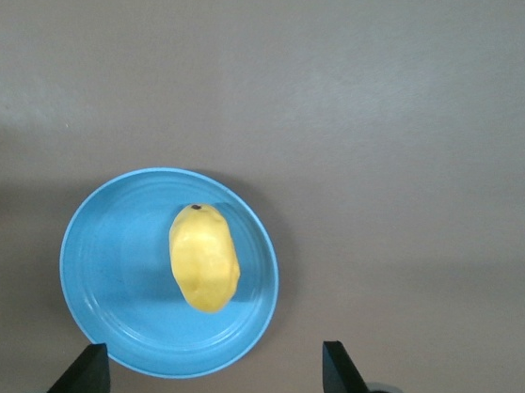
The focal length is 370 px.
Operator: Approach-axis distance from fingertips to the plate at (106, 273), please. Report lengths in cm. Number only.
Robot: 18.3
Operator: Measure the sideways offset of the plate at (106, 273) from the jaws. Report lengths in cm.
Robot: left by 11.5
